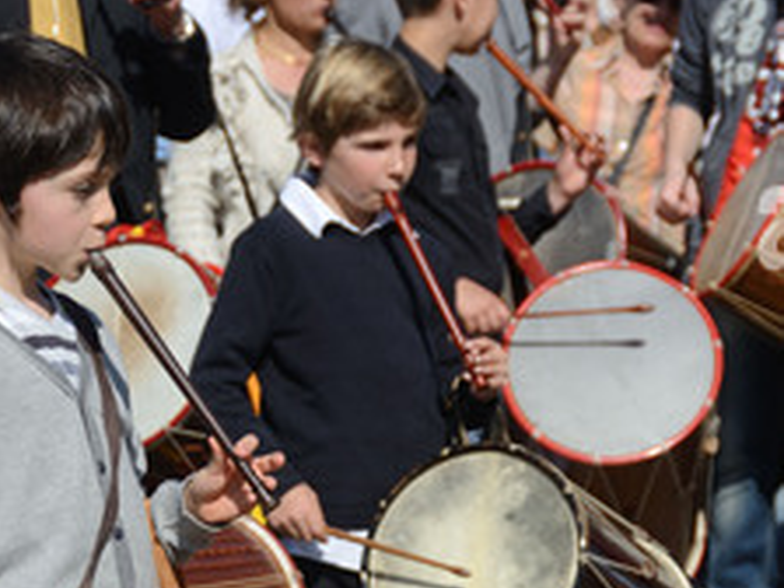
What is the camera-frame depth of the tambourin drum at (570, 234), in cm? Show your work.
Edge pixels: (500, 212), (621, 212)
Actual size across the view ≈ 30.4 cm
Size in the image = 621 - 500 = 121 px
Focal length ≈ 3430 px
Depth = focal length × actual size / size in the image = 3430 × 30.4 / 121 = 861.8 cm
